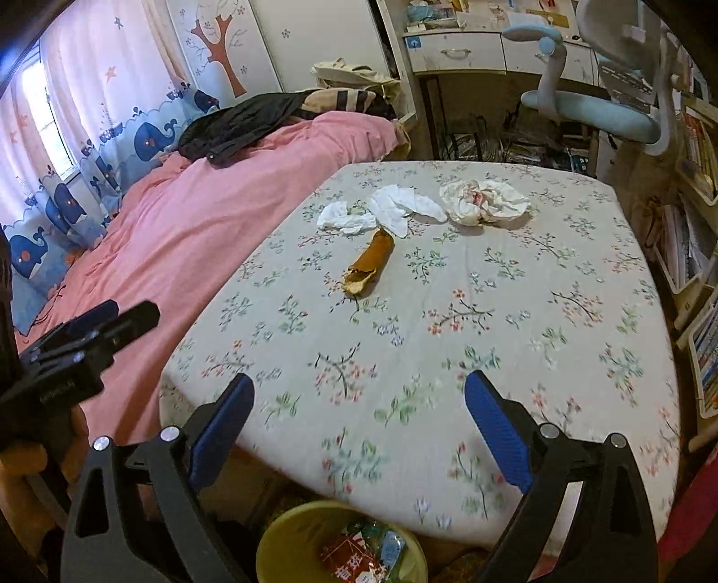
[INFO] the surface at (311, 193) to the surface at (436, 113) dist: 132 cm.
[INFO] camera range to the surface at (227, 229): 38 cm.
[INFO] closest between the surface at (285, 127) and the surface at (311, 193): The surface at (311, 193).
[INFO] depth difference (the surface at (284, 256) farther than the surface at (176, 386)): 10 cm.
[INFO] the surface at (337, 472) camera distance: 15 cm.
